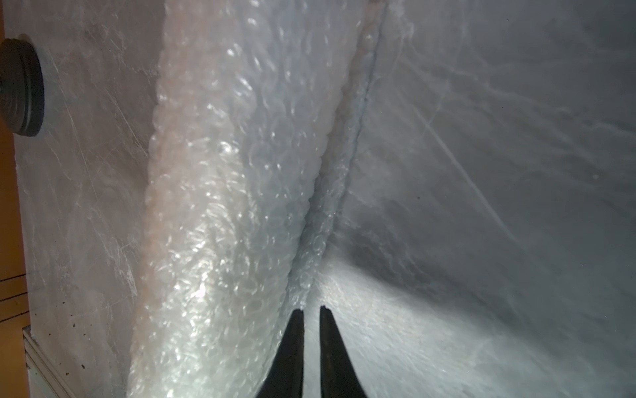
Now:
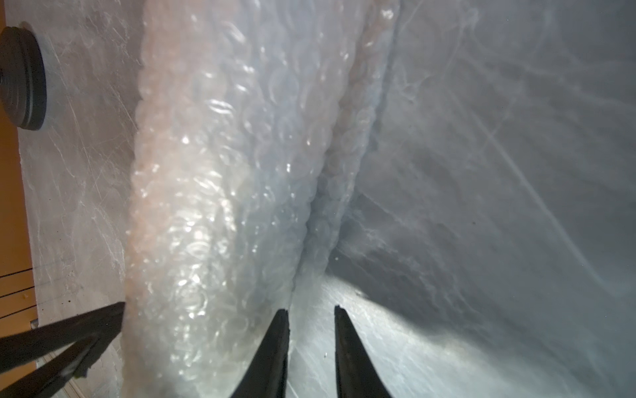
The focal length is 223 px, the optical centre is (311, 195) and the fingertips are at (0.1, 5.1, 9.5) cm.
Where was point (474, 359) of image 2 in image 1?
[424, 314]
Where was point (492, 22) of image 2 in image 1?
[424, 33]
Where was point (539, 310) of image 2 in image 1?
[471, 267]
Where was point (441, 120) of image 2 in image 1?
[390, 113]
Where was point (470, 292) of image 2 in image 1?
[419, 256]
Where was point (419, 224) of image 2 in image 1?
[377, 201]
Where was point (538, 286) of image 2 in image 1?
[469, 246]
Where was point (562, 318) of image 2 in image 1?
[488, 272]
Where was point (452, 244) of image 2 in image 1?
[403, 217]
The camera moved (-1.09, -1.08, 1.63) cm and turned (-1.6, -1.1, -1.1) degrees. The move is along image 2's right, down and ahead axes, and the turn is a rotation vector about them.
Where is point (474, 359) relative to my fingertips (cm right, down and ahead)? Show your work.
Same point in image 1: (424, 314)
Lens distortion: small
Without the rotation = (424, 314) rotated by (1.6, 1.1, 1.1) degrees = (425, 309)
Shift in y = 309 − 359 = -50 px
Pixels from centre = 309 − 195 = 114 px
Depth = (focal length × move down − pixels from centre × move ahead) ÷ shift = (223 × (-1.08) − 114 × 1.63) ÷ (-50) = (-240.84 − 185.82) ÷ (-50) = -426.66 ÷ (-50) = 8.5 cm
Right of the camera ≈ 6.3 cm
Down from the camera ≈ 5.9 cm
Offset = (right, down, depth) − fingertips = (6.3, 5.9, 8.5) − (0.1, 5.1, 9.5) = (6.2, 0.8, -1.0) cm
Between the fingers? no
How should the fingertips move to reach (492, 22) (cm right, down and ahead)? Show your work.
Same point in image 1: (424, 33)
Lens distortion: small
Without the rotation = (424, 33) rotated by (1.6, 1.1, 1.1) degrees = (435, 24)
Shift in x = 435 − 492 = -57 px
Pixels from centre = 435 − 311 = 124 px
Depth = (focal length × move right − pixels from centre × move ahead) ÷ shift = (223 × (-1.09) − 124 × 1.63) ÷ (-57) = (-243.07 − 202.12) ÷ (-57) = -445.19 ÷ (-57) = 7.8 cm
Right of the camera ≈ 6.4 cm
Down from the camera ≈ -5.7 cm
Offset = (right, down, depth) − fingertips = (6.4, -5.7, 7.8) − (0.1, 5.1, 9.5) = (6.3, -10.8, -1.7) cm
Between the fingers? no
